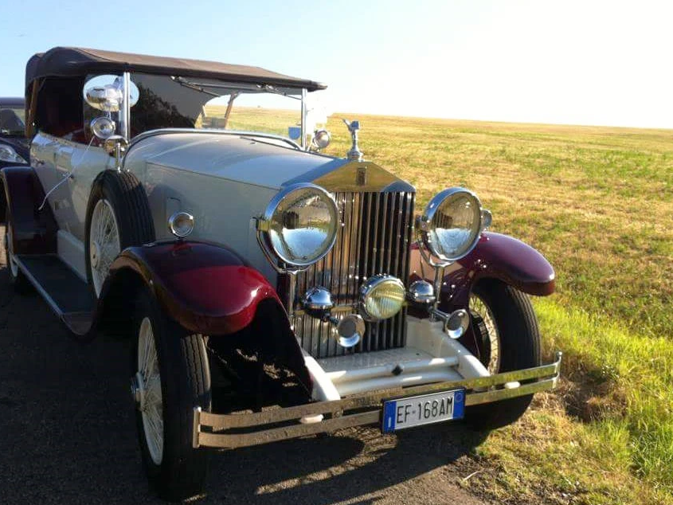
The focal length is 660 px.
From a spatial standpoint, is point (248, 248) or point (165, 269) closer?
point (165, 269)

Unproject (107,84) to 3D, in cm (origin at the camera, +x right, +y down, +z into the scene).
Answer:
(-152, -111, 437)

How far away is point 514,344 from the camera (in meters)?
3.51

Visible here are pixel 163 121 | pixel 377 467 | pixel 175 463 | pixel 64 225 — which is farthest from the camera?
pixel 64 225

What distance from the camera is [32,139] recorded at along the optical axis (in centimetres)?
634

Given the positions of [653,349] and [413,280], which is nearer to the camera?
[413,280]

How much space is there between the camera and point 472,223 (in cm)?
336

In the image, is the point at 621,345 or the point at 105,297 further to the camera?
the point at 621,345

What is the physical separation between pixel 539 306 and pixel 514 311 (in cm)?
251

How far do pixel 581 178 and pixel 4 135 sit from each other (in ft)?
50.7

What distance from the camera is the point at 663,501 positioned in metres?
3.03

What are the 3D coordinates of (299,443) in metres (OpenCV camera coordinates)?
(-0.20, 1.01, 3.51)

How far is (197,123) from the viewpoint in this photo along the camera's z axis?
471 cm

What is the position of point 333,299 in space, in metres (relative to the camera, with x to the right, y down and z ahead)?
(-0.02, 0.22, 3.19)

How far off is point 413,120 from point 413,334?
2487 inches

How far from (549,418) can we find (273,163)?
2.14m

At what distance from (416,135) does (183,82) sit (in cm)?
3568

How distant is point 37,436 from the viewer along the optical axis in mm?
3363

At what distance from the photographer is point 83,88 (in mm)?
4612

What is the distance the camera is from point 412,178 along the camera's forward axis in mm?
17159

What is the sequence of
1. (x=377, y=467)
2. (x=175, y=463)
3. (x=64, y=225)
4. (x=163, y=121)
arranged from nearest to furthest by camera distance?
(x=175, y=463) → (x=377, y=467) → (x=163, y=121) → (x=64, y=225)

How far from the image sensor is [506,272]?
11.8ft

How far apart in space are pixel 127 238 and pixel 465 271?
1868mm
